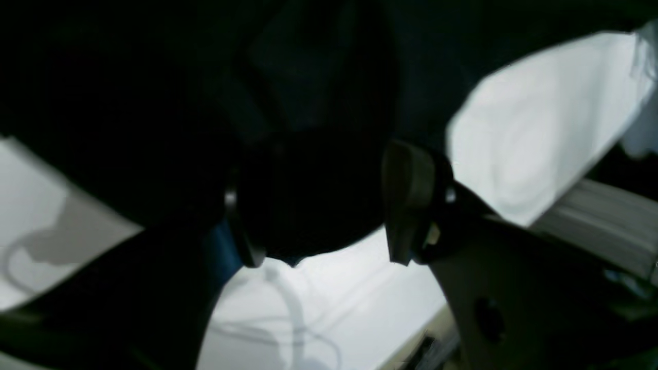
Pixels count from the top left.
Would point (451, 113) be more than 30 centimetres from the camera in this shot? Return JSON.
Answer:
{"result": false}
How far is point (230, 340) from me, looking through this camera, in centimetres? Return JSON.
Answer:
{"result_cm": 23.0}
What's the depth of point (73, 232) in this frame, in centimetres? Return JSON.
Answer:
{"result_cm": 15.7}
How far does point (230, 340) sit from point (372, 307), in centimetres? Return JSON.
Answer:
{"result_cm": 13.6}
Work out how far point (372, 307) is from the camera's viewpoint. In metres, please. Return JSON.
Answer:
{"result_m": 0.284}
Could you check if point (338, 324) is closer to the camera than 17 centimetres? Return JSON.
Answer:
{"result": false}
